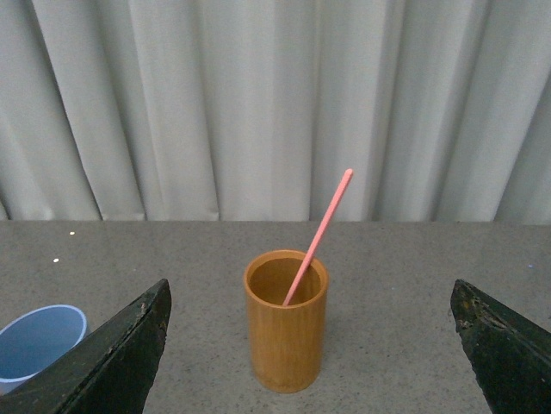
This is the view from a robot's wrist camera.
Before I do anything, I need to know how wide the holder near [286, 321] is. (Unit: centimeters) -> 7.1 cm
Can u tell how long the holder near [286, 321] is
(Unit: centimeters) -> 14.6 cm
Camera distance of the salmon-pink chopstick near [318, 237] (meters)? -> 0.336 m
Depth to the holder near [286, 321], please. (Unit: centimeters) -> 30.0 cm
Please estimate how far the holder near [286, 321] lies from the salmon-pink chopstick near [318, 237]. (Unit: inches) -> 3.4 in
